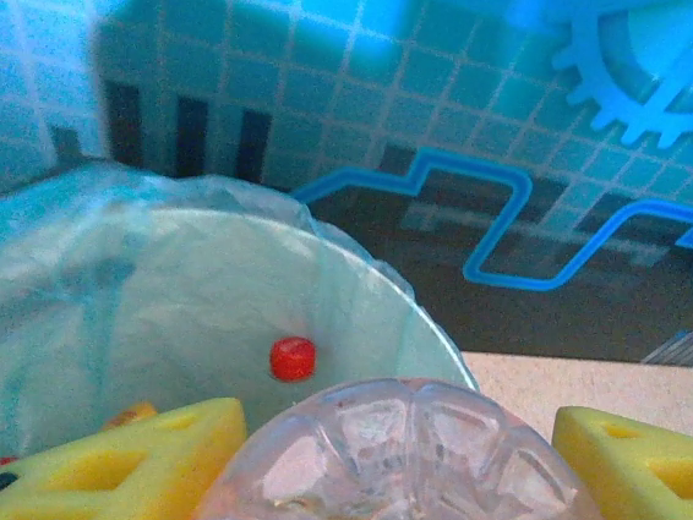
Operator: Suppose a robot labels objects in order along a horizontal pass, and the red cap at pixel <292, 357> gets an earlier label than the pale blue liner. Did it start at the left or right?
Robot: right
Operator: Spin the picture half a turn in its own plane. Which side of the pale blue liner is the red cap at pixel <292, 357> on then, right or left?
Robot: left
